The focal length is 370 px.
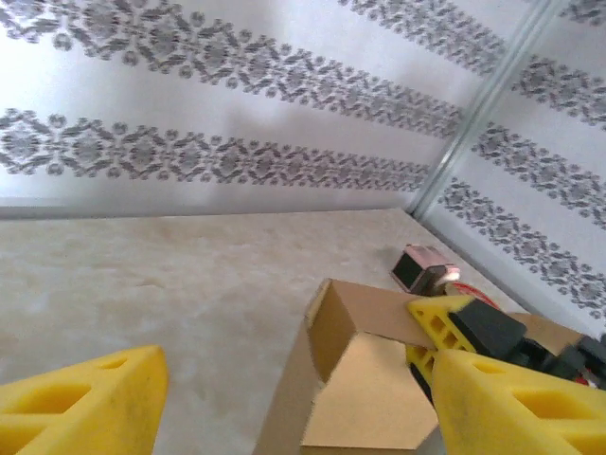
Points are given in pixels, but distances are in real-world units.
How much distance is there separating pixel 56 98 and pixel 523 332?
44.3cm

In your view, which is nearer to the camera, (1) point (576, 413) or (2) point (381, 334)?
(1) point (576, 413)

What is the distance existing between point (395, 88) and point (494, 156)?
0.965ft

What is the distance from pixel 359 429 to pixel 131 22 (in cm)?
42.1

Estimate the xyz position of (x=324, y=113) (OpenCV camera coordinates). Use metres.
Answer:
(0.042, -0.178, 0.566)

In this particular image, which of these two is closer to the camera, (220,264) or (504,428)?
(504,428)

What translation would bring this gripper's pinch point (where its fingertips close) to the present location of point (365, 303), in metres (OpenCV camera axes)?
(0.042, 0.011, 0.136)

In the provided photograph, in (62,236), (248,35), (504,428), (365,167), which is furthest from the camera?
(365,167)

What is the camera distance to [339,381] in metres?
0.256

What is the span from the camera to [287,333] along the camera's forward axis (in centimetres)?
39.4

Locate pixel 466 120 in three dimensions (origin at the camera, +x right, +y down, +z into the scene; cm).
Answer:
(35.6, -23.0, 77.7)

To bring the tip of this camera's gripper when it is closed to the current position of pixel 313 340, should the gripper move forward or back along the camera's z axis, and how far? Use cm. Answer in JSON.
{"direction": "forward", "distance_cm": 14.0}

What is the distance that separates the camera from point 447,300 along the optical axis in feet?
0.757

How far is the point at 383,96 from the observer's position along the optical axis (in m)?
0.613

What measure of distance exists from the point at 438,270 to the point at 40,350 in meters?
0.472

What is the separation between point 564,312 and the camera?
0.673 meters

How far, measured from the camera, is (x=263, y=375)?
33.9cm

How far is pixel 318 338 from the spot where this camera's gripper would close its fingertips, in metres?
0.141

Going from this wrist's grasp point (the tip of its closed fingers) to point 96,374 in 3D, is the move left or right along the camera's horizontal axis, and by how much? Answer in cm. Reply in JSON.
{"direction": "left", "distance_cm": 4.1}

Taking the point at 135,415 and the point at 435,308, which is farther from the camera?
the point at 435,308

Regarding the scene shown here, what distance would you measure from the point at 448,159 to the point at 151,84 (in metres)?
0.642

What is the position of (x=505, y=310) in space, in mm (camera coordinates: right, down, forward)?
(351, 134, 623)

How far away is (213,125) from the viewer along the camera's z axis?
476mm

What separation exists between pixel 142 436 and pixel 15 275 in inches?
12.80

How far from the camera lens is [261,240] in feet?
1.704

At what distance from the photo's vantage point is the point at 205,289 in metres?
0.401

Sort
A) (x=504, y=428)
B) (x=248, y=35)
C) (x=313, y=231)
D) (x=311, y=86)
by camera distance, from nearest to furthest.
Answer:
(x=504, y=428) < (x=248, y=35) < (x=311, y=86) < (x=313, y=231)
